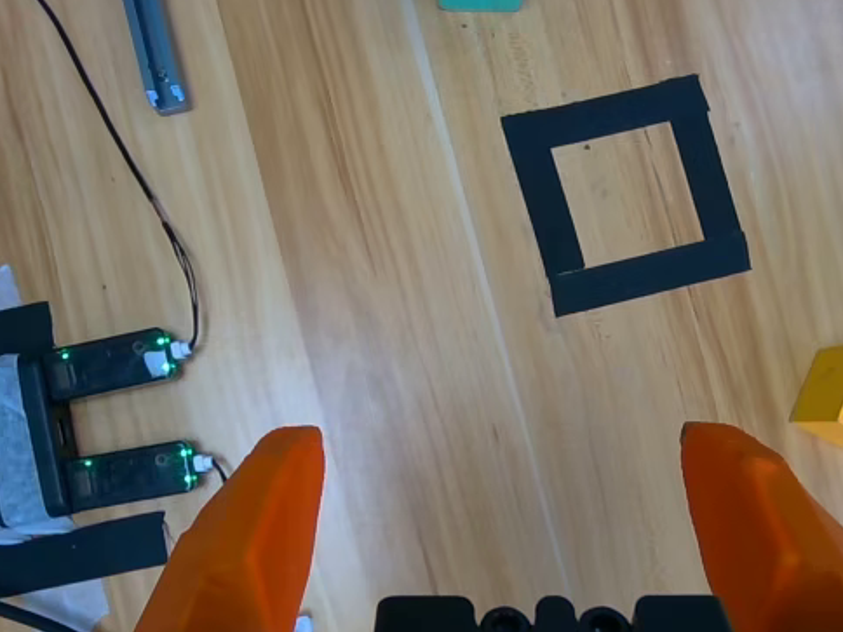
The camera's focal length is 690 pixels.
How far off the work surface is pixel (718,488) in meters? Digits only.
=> 0.197
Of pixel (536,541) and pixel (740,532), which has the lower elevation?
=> pixel (536,541)
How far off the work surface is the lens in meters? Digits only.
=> 0.325
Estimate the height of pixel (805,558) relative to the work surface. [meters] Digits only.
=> 0.225
